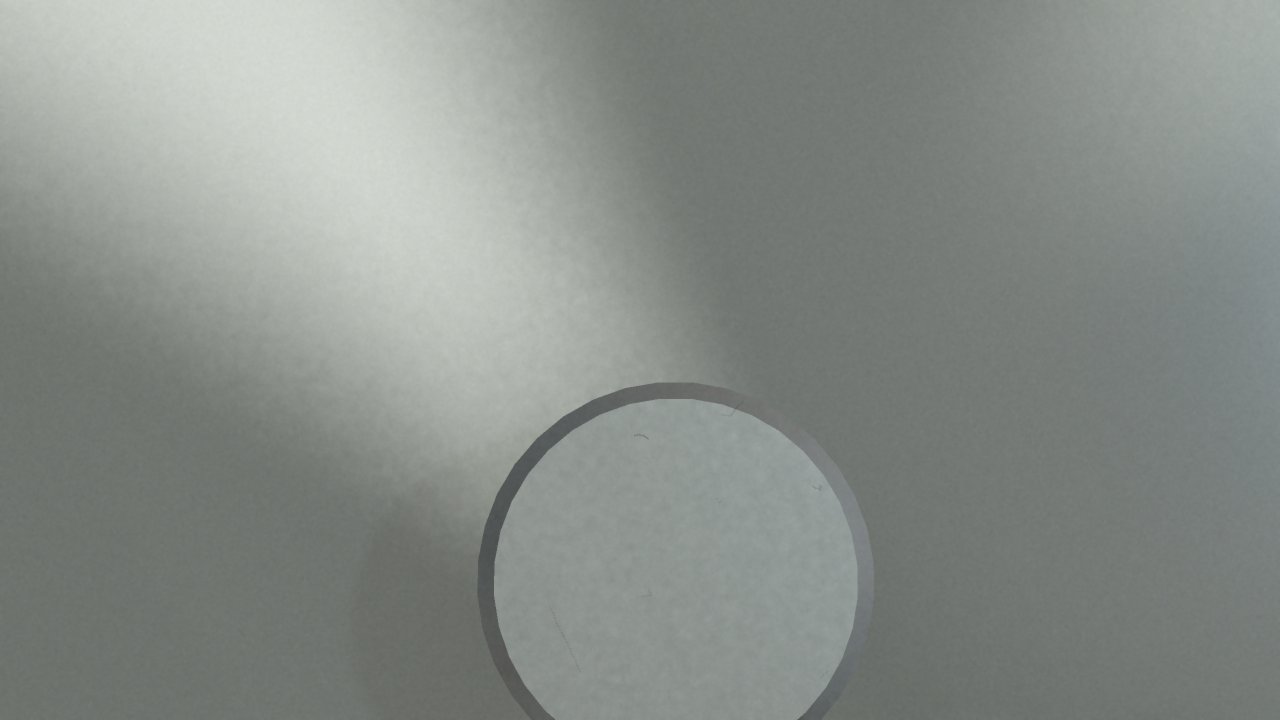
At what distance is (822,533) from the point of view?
1.016 ft

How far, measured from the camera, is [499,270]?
354 mm

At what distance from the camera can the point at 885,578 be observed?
34.3cm

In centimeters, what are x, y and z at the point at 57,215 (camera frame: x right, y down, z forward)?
(-14.2, -3.5, 35.7)

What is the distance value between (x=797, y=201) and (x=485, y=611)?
12.4cm

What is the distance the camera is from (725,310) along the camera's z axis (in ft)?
1.15

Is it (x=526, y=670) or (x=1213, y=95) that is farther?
(x=1213, y=95)

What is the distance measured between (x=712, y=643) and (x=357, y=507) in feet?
0.31

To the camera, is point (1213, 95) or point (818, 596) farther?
point (1213, 95)

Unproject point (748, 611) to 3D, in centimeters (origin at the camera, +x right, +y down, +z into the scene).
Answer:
(2.3, 5.3, 30.8)

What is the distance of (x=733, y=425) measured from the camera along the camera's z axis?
31.3 cm

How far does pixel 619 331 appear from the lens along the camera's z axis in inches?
13.83

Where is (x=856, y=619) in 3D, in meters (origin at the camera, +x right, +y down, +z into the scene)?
(0.046, 0.055, 0.308)

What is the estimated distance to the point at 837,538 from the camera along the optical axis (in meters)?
0.31

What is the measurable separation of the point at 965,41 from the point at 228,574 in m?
0.22

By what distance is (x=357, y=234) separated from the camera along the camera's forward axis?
0.35 m

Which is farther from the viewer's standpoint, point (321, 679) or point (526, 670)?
point (321, 679)

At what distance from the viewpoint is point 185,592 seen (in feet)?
1.13

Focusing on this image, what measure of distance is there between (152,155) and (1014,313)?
0.21 m

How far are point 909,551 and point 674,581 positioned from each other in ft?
0.22
